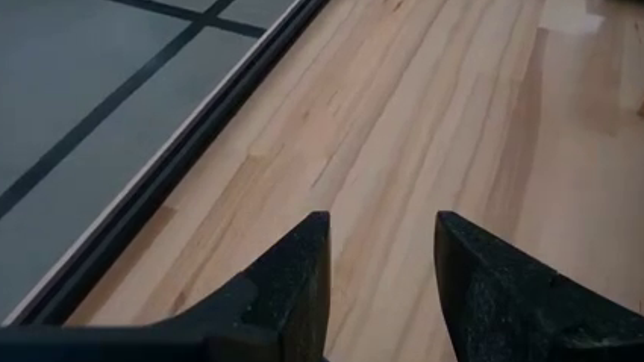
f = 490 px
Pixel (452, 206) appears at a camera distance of 15.7 in.
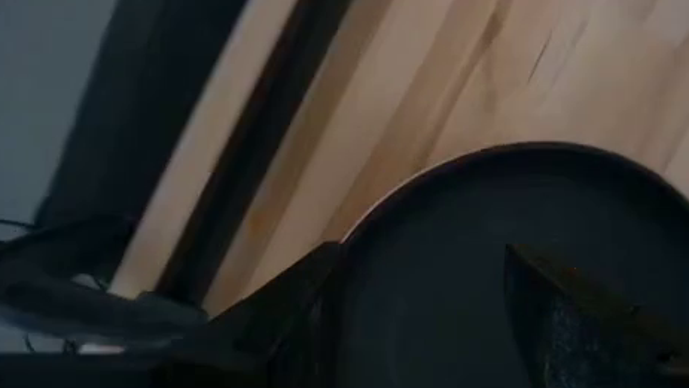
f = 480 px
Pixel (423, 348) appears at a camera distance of 8.6 in.
